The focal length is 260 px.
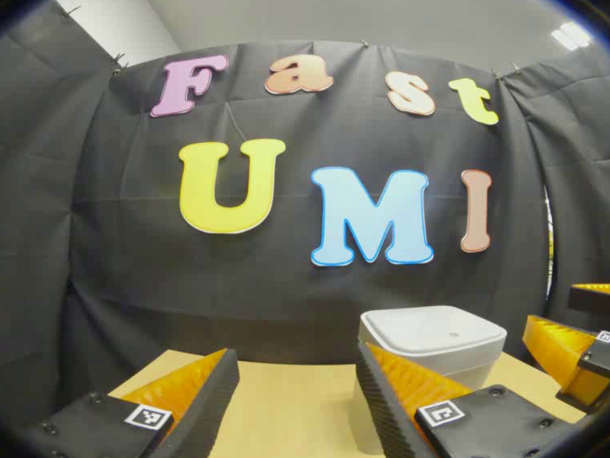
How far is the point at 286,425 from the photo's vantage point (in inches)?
16.34

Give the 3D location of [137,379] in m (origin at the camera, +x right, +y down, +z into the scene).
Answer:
(-0.468, 0.481, 0.496)

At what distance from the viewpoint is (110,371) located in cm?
69.5

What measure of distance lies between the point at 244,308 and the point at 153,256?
364 millimetres

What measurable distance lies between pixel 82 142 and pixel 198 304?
941 mm

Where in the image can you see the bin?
(433, 341)

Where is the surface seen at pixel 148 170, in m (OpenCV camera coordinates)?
(-0.551, -0.239, 0.773)

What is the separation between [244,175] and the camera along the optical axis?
792 mm

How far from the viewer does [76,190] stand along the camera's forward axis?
0.742 m

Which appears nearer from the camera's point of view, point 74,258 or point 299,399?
point 299,399

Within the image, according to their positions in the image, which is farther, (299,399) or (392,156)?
(392,156)

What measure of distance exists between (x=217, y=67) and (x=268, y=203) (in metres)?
0.709

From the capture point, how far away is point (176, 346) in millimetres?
737

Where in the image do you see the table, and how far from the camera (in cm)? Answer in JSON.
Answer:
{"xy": [286, 423], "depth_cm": 42.2}

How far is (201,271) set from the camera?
0.758 m

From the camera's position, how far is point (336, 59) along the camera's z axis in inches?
32.68

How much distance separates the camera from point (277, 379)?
0.645 metres

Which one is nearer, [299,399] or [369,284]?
[299,399]

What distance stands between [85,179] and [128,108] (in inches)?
15.05
